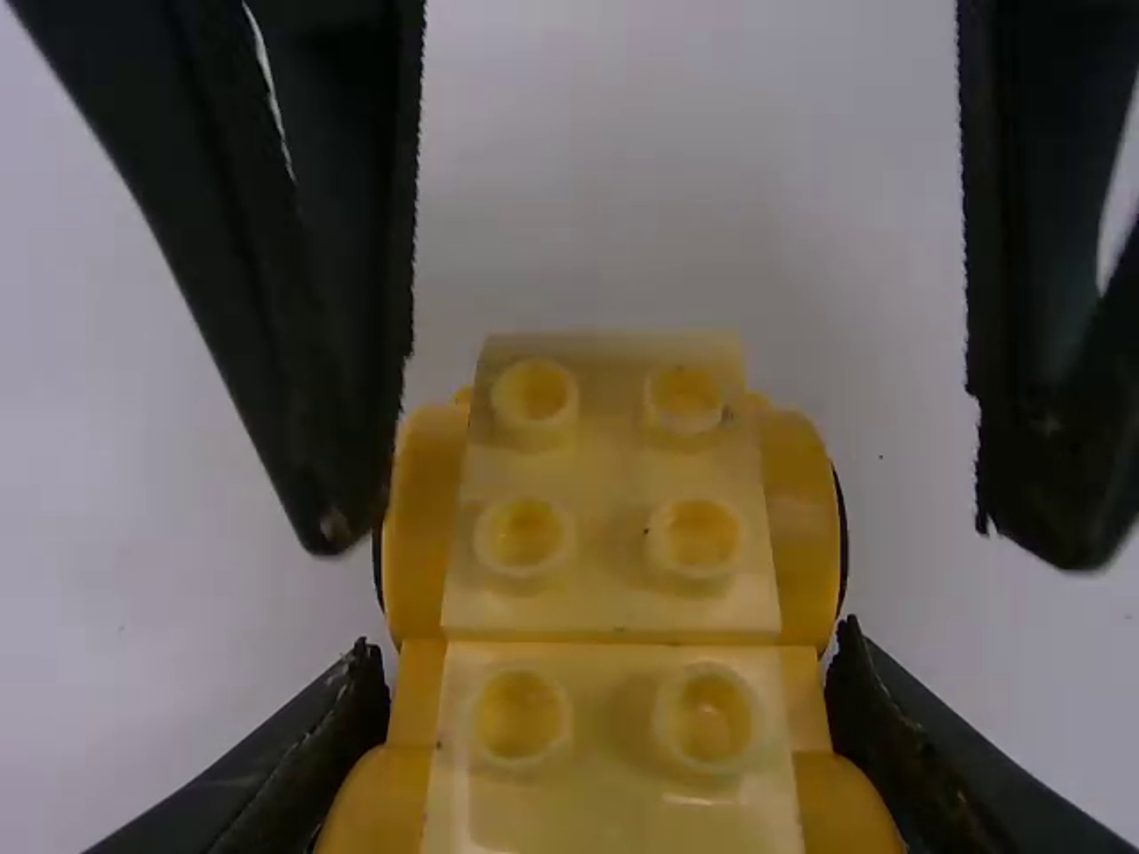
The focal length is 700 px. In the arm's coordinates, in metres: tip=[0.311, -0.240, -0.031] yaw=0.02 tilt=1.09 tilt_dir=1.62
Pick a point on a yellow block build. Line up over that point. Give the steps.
Yellow block build: at (609, 516)
Spot straight below the gripper: (588, 685)
Error right in the picture ≈ 0.004 m
Error up in the picture ≈ 0.007 m
Picture right, in the arm's axes = (cos(yaw), sin(yaw)) = (cos(0.02), sin(0.02)) = (1.000, 0.020)
Picture up, in the arm's axes = (-sin(yaw), cos(yaw)) = (-0.020, 1.000)
Move = error right * picture right + error up * picture up = 0.004 * (1.000, 0.020) + 0.007 * (-0.020, 1.000) = (0.004, 0.007) m
Goal = tip + move = (0.311, -0.240) + (0.004, 0.007) = (0.315, -0.233) m
Distance to move = sqrt(0.004^2 + 0.007^2) = 0.008 m
Lined up already (within 0.02 m)? 0.008 < 0.02, so yes
